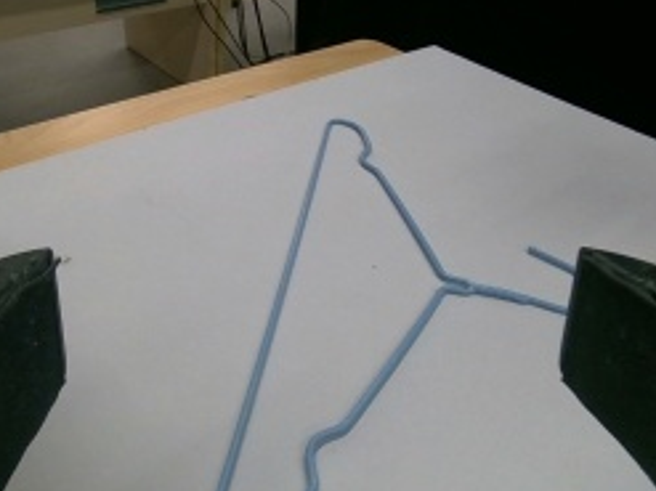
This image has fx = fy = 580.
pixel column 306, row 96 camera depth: 57cm
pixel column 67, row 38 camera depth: 206cm
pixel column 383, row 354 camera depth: 33cm
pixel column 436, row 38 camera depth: 116cm
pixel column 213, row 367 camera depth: 30cm
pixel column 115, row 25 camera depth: 221cm
